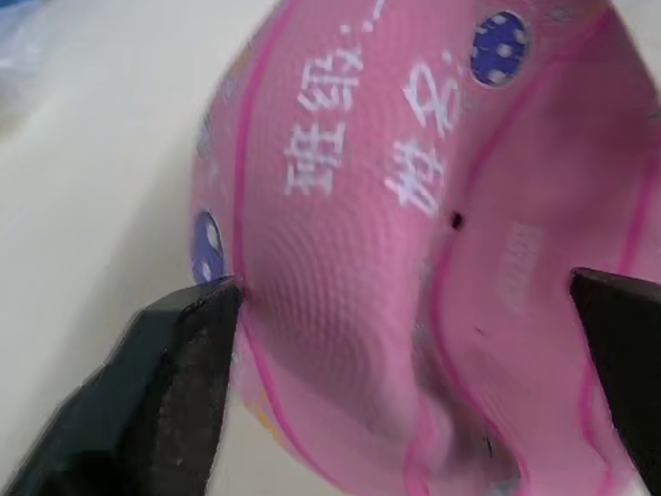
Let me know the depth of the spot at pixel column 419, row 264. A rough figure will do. 8 centimetres
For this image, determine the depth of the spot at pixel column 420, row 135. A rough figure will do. 9 centimetres
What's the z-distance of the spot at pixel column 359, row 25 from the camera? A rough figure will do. 9 centimetres
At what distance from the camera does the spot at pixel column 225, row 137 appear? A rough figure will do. 11 centimetres
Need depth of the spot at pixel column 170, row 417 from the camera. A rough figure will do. 7 centimetres
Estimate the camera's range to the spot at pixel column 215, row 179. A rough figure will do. 11 centimetres
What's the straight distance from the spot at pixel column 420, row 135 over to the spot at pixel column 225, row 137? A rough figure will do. 4 centimetres
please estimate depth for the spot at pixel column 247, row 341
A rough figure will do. 11 centimetres
